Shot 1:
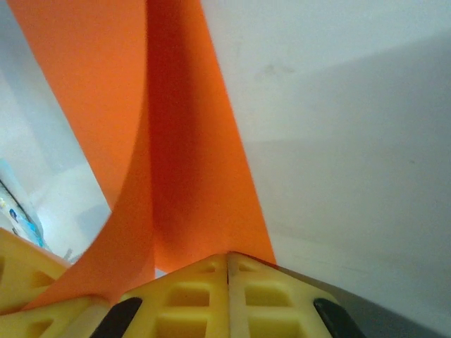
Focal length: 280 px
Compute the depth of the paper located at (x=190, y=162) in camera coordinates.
~8.4 cm
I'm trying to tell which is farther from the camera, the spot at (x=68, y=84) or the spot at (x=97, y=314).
the spot at (x=68, y=84)
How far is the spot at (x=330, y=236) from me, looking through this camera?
~6.5 cm
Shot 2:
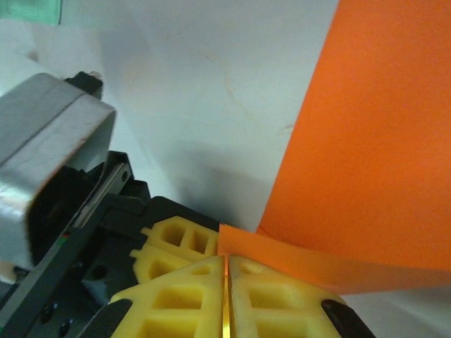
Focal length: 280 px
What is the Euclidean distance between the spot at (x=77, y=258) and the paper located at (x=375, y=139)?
~11.3 cm
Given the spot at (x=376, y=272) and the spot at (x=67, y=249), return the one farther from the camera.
the spot at (x=67, y=249)
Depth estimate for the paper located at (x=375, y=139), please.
~8.4 cm
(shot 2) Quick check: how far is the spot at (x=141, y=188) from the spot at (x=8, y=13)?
~38.0 cm
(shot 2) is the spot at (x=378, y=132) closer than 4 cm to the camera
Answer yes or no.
no
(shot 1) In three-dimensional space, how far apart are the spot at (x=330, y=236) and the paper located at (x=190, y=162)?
~4.4 cm
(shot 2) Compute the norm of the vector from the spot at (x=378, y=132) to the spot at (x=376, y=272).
~4.0 cm
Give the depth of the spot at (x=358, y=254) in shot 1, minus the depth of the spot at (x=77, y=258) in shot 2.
-4.6 cm
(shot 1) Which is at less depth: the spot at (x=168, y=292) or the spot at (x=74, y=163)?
the spot at (x=168, y=292)
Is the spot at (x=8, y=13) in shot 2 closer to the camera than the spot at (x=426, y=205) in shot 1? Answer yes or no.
no
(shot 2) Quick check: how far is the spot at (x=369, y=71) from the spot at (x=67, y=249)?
~12.4 cm
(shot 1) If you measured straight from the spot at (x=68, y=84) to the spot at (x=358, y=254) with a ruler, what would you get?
~12.8 cm
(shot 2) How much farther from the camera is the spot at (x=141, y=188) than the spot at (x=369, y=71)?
~8.5 cm
